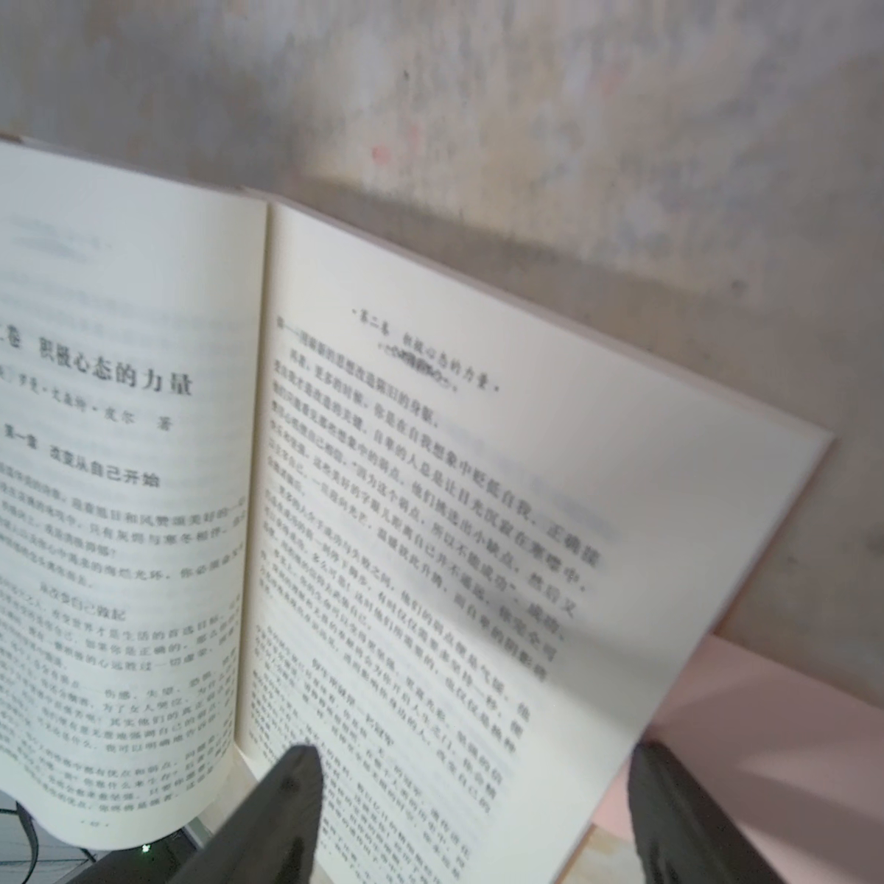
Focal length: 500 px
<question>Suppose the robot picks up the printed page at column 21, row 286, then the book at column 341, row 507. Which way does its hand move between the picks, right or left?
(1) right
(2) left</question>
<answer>1</answer>
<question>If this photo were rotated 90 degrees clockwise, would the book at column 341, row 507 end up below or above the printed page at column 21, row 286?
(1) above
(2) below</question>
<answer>2</answer>
